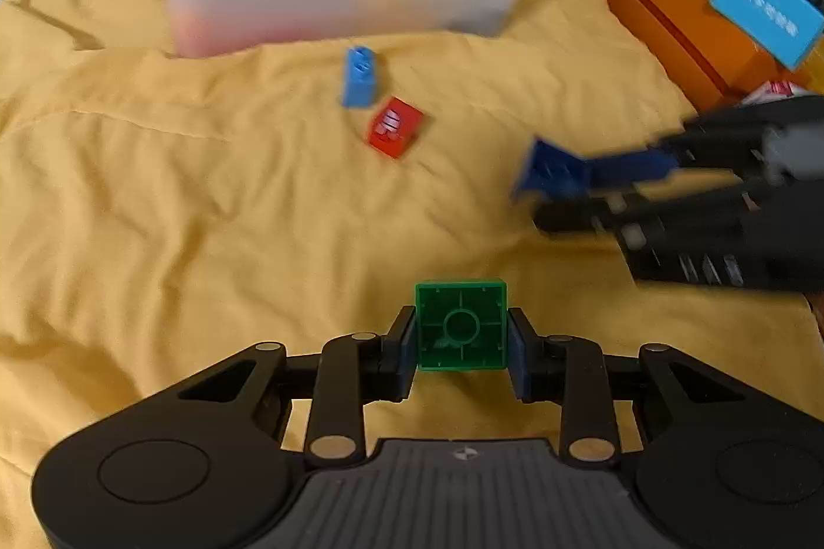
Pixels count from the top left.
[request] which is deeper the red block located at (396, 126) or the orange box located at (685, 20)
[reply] The orange box.
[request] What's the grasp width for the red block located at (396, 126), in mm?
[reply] Roughly 25 mm.
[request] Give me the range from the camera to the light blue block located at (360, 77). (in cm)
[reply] Roughly 22.7 cm.
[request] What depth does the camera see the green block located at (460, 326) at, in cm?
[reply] Roughly 13.8 cm.
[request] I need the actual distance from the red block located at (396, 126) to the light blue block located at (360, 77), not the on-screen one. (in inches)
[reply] Roughly 1.5 in.
